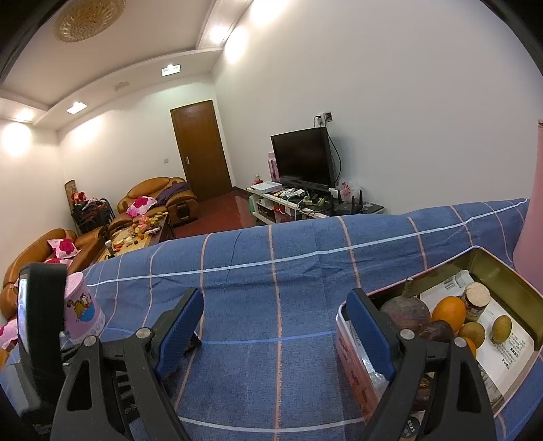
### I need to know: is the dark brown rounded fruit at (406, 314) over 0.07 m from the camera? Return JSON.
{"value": true}

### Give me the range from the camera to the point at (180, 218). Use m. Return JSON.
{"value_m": 2.96}

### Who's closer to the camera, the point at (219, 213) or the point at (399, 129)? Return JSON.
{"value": "point at (399, 129)"}

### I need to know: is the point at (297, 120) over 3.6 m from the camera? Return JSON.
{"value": false}

